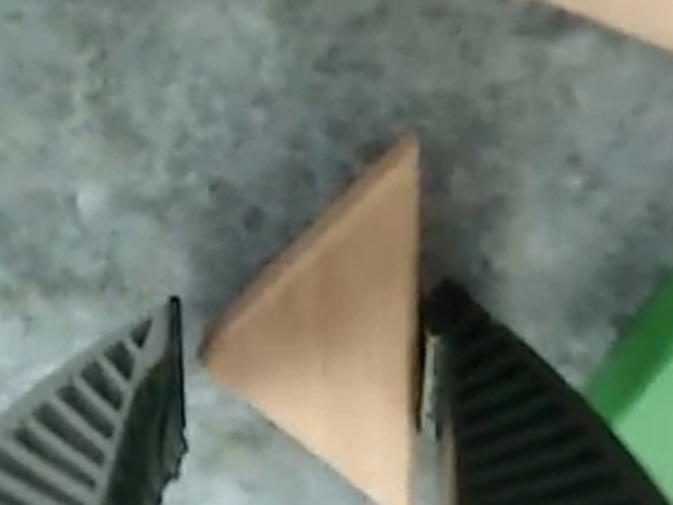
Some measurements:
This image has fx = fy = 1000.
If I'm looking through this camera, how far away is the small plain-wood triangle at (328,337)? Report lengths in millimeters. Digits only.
125
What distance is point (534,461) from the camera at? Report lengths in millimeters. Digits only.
96
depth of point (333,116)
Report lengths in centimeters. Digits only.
12.1
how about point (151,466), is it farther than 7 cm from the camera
Yes
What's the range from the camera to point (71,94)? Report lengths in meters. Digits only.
0.116
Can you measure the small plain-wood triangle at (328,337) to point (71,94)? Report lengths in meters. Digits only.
0.043
